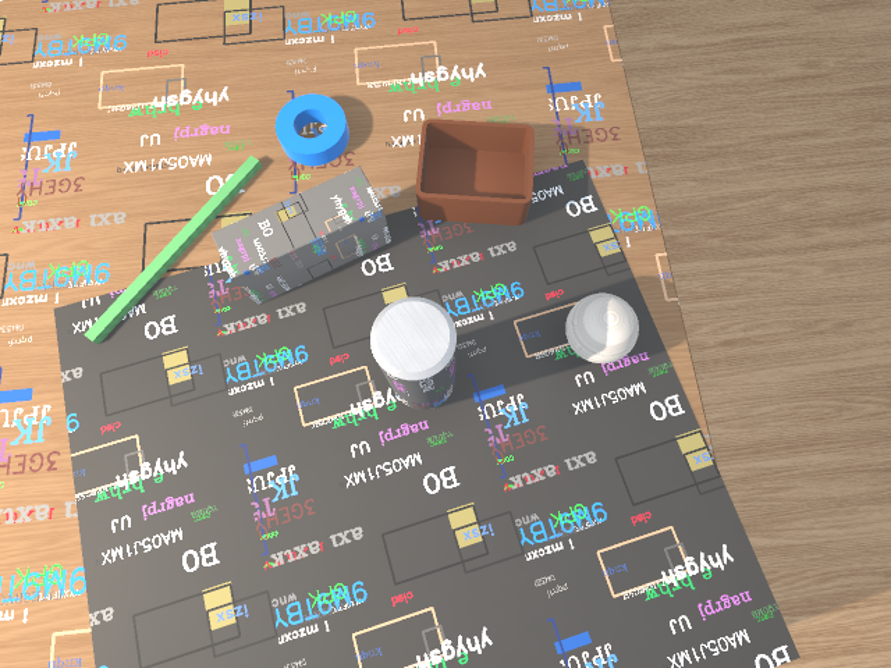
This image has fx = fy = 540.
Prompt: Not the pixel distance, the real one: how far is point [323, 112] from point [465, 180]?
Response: Approx. 14.8 centimeters.

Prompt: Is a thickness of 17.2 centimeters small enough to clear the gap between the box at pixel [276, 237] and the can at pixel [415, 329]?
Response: No.

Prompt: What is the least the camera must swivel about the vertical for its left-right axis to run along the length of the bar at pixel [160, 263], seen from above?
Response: Approx. 54 deg.

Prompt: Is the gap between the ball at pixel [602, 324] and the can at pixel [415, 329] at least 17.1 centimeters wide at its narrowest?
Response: No.

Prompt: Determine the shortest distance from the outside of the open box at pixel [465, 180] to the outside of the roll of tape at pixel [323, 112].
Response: Approx. 7.4 centimeters.

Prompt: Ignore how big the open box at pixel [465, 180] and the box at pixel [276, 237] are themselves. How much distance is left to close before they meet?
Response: Approx. 3.4 centimeters.

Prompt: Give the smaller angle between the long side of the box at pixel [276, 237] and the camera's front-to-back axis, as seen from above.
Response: Approx. 65 deg.

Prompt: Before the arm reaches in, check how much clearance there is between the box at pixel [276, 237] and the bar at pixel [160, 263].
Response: Approx. 4.9 centimeters.

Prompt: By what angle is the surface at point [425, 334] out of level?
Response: Approx. 0 deg.

